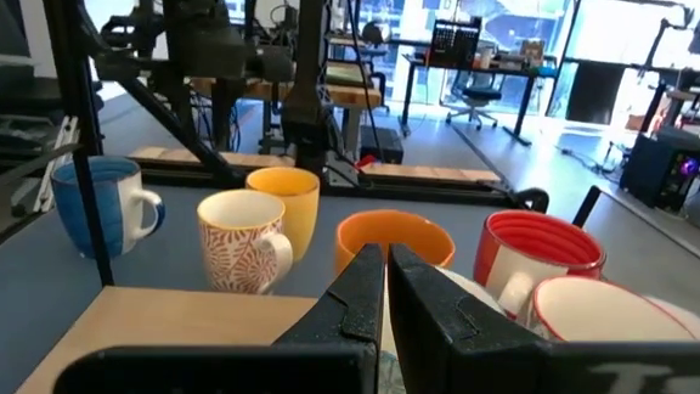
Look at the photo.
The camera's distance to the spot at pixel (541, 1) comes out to 384.6 cm.
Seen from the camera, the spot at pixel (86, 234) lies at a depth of 43.0 cm.
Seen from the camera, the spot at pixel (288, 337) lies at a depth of 6.1 cm.
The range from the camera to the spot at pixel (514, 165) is 334.2 cm.
